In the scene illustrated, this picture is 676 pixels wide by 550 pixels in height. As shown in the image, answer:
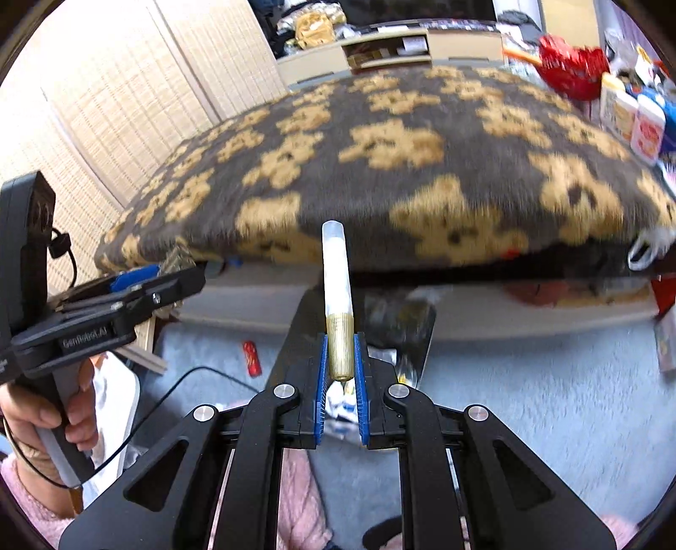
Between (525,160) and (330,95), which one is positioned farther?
(330,95)

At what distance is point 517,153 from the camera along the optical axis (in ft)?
0.642

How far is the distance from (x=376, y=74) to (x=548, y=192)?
1.758 feet

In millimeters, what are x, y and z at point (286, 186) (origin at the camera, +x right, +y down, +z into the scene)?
(-56, -100, 269)

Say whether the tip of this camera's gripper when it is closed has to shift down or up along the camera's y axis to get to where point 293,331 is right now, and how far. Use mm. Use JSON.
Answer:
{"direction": "down", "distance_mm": 38}

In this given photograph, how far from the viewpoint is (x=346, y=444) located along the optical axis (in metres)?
0.444

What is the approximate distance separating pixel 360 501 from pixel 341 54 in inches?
76.38

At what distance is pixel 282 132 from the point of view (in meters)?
0.383

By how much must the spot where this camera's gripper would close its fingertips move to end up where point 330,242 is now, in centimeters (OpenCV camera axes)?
(-0.5, -5.8, 2.4)

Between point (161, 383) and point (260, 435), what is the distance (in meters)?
0.863

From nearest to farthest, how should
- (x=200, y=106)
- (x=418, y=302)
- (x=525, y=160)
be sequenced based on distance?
1. (x=525, y=160)
2. (x=418, y=302)
3. (x=200, y=106)

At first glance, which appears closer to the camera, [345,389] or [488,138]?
[488,138]

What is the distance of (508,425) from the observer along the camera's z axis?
1.190 ft

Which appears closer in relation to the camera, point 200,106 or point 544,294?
point 544,294

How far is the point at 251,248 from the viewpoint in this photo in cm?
29.5

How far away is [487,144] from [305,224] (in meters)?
0.210

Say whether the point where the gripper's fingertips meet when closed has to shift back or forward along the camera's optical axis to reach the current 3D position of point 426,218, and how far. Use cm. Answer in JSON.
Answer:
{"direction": "forward", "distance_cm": 8.3}

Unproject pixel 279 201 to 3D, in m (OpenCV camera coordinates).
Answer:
(-0.060, -0.079, 0.256)

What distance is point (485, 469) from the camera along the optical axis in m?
0.041

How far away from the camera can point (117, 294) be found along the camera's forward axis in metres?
0.099

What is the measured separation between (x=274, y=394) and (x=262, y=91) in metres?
1.256

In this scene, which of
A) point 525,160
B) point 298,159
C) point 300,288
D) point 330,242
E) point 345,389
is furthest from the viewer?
point 345,389

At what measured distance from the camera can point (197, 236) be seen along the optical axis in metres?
0.292

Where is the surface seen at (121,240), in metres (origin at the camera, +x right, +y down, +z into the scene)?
(-0.447, -0.078, 0.398)

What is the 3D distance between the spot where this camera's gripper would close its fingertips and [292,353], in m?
0.230

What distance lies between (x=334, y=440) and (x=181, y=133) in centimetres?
105.4

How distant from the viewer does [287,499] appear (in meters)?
0.323
